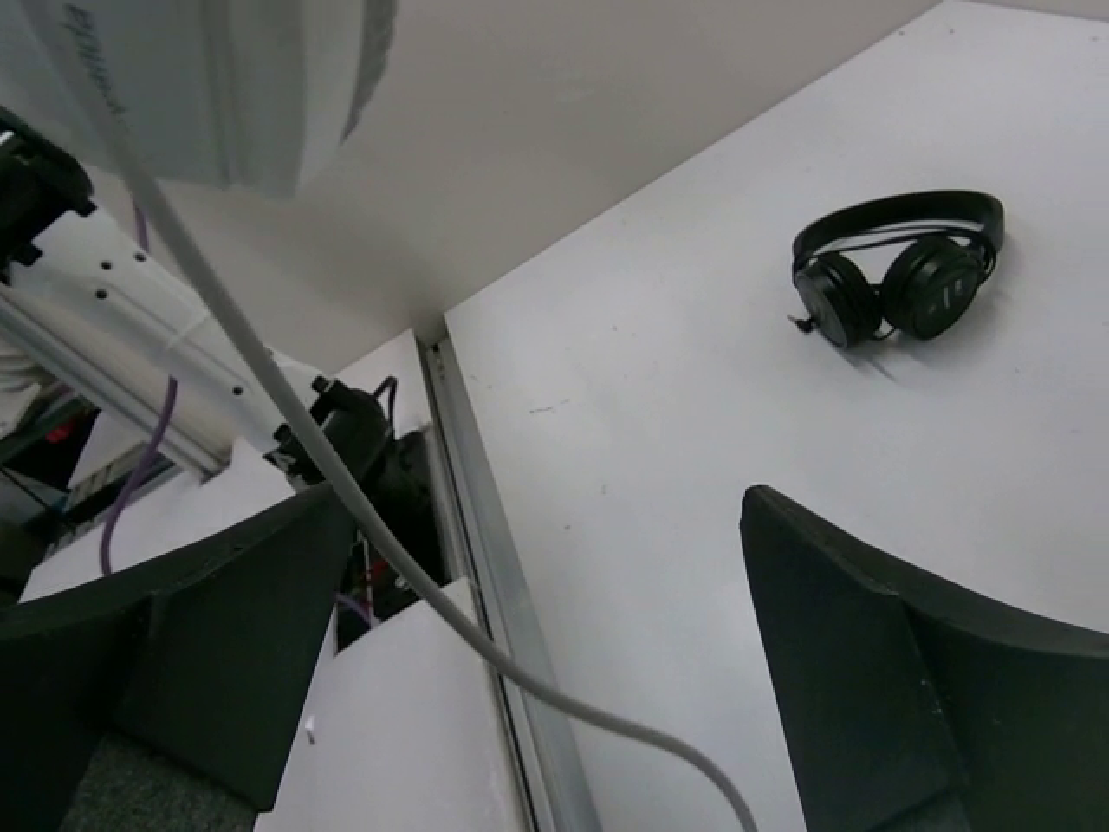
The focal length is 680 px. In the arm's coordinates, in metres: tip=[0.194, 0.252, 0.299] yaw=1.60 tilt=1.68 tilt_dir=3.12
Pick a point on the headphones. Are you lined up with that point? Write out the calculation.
Headphones: at (933, 278)
Where the gripper would land if lowered vertically: below the image
Error right in the image: about 0.164 m
Error up in the image: about 0.286 m
Image right, in the arm's axes = (cos(yaw), sin(yaw)) = (cos(1.60), sin(1.60)) = (-0.029, 1.000)
Image up, in the arm's axes = (-sin(yaw), cos(yaw)) = (-1.000, -0.029)
Move = error right * image right + error up * image up = 0.164 * (-0.029, 1.000) + 0.286 * (-1.000, -0.029) = (-0.291, 0.156) m
New position = tip + move = (0.194, 0.252) + (-0.291, 0.156) = (-0.097, 0.408) m
Distance to move = sqrt((-0.291)^2 + 0.156^2) = 0.330 m
Lined up (within 0.02 m)? 0.330 >= 0.02, so no
